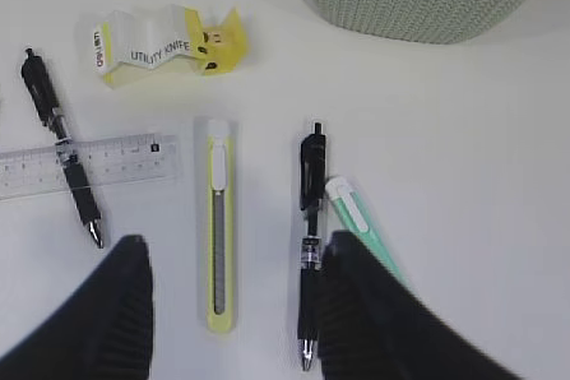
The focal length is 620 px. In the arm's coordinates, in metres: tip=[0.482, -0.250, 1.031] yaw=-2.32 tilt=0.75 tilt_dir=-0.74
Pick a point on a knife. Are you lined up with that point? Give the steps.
Knife: pixel (219, 222)
Going straight down, the gripper lands at: (227, 304)
Error right in the picture ≈ -0.005 m
Error up in the picture ≈ 0.046 m
Picture right, in the arm's axes = (cos(yaw), sin(yaw)) = (cos(-2.32), sin(-2.32)) = (-0.681, -0.732)
Picture up, in the arm's axes = (-sin(yaw), cos(yaw)) = (0.732, -0.681)
Move = error right × picture right + error up × picture up = -0.005 × (-0.681, -0.732) + 0.046 × (0.732, -0.681) = (0.037, -0.028) m
New position = tip + move = (0.482, -0.250) + (0.037, -0.028) = (0.519, -0.278) m
Distance to move = √(0.037² + (-0.028)²) = 0.046 m
Lined up (within 0.02 m)? 0.046 ≥ 0.02, so no
